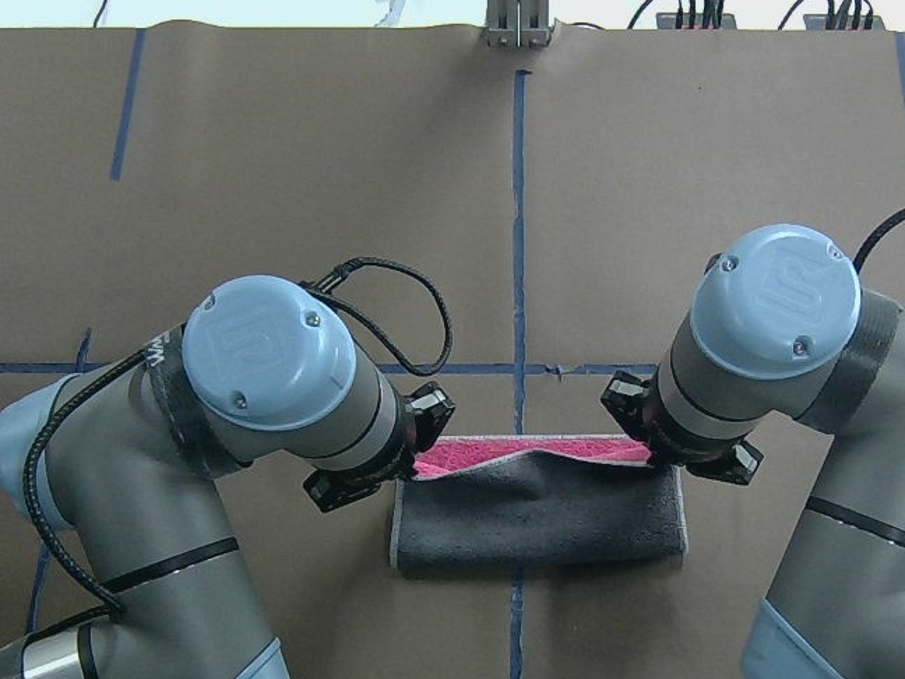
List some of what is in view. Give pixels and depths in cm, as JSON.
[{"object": "aluminium frame post", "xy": [517, 14], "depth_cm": 99.2}]
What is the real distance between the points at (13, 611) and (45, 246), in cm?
35.7
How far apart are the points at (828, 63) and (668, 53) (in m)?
0.169
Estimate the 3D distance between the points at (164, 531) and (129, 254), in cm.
53.0
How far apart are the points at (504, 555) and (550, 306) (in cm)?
25.2
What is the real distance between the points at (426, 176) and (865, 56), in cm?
48.1
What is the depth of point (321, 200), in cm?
96.3
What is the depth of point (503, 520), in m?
0.831
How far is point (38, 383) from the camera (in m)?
0.889
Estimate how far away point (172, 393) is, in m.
0.501
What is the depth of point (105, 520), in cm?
50.7
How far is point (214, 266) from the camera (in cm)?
93.3
